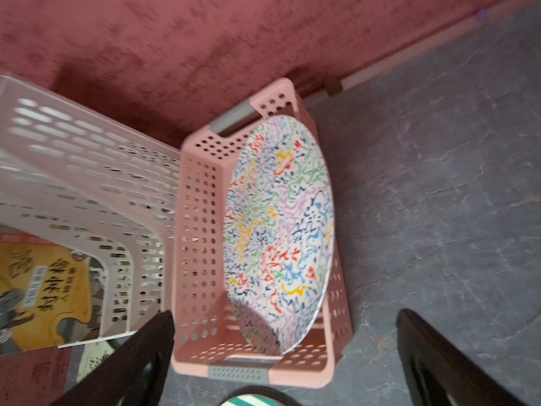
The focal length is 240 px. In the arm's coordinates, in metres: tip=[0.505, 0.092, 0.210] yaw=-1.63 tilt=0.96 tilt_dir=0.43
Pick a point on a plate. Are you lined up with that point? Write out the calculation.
Plate: at (279, 217)
Where the gripper would land if it went straight down: (388, 299)
Offset right in the picture: about -0.093 m
Offset up in the picture: about 0.080 m
Picture right, in the arm's axes = (cos(yaw), sin(yaw)) = (cos(-1.63), sin(-1.63)) = (-0.059, -0.998)
Picture up, in the arm's axes = (-sin(yaw), cos(yaw)) = (0.998, -0.059)
Move = offset right * picture right + offset up * picture up = -0.093 * (-0.059, -0.998) + 0.080 * (0.998, -0.059) = (0.085, 0.088) m
Target = tip + move = (0.505, 0.092) + (0.085, 0.088) = (0.590, 0.180) m
Length of the move = sqrt(0.085^2 + 0.088^2) = 0.122 m
Lined up (within 0.02 m)? 0.122 >= 0.02, so no
